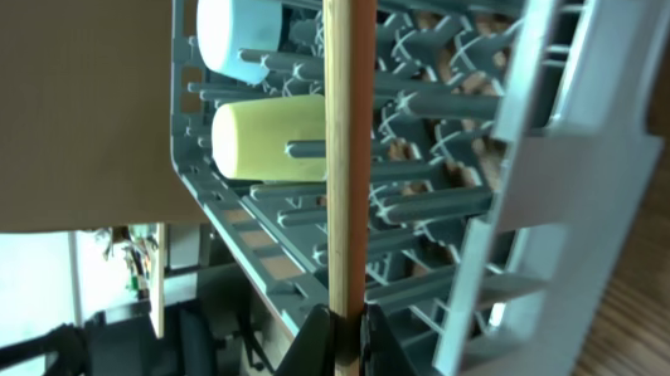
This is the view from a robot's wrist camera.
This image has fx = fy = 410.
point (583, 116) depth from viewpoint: 14.5 centimeters
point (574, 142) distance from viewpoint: 14.1 centimeters
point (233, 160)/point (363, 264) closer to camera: Point (363, 264)
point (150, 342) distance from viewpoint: 249.9 centimeters
